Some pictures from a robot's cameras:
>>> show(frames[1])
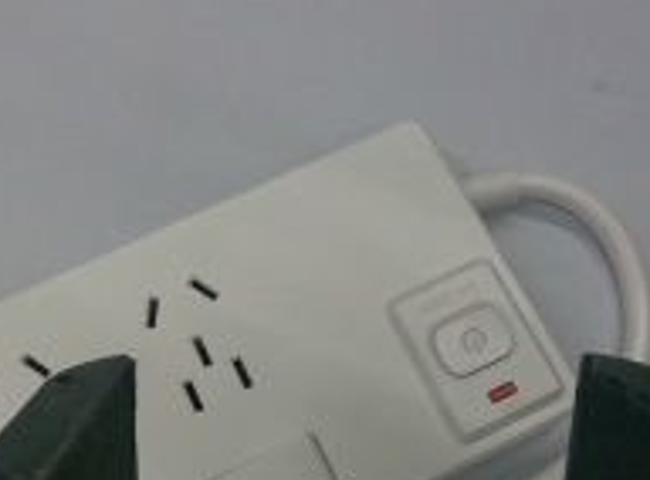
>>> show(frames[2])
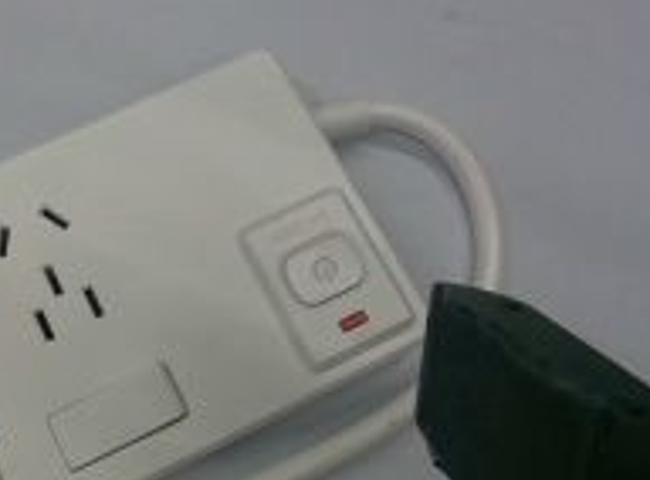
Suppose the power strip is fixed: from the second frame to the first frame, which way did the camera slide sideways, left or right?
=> left
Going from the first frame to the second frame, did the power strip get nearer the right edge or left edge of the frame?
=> left edge
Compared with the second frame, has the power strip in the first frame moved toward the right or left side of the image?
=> right
